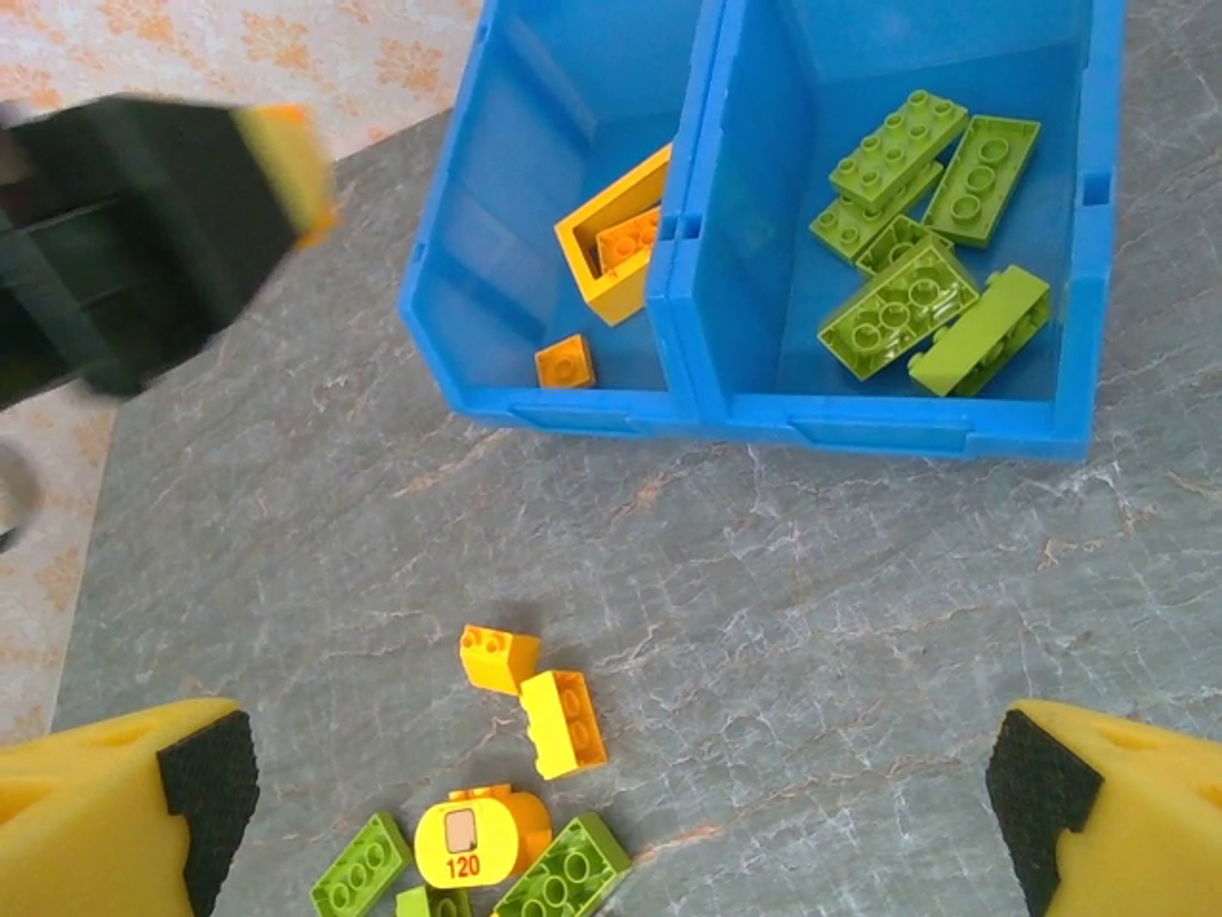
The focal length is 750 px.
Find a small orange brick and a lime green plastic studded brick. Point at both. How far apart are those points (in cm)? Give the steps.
Small orange brick: pixel (566, 367), depth ~ 43.9 cm
Lime green plastic studded brick: pixel (927, 123), depth ~ 36.5 cm
Gap across the image ~ 21.4 cm
Depth gap = 43.9 - 36.5 = 7.4 cm
Distance = sqrt(gap across the image**2 + depth gap**2) = sqrt(21.4**2 + 7.4**2) = 22.6 cm
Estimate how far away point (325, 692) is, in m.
0.47
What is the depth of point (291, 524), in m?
0.54
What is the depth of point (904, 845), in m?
0.31
